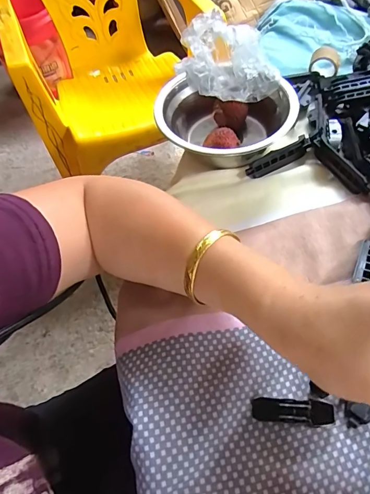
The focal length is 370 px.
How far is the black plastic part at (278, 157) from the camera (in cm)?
37.3
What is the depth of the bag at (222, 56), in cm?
37.3
